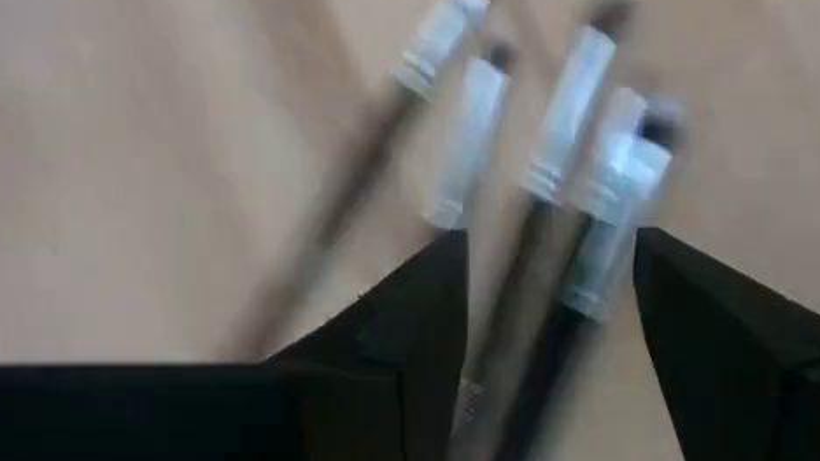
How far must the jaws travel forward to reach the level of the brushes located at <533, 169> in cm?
approximately 2.6 centimetres

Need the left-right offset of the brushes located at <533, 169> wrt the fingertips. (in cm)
0.1 centimetres to the left

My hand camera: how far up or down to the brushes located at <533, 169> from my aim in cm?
0.6 centimetres up

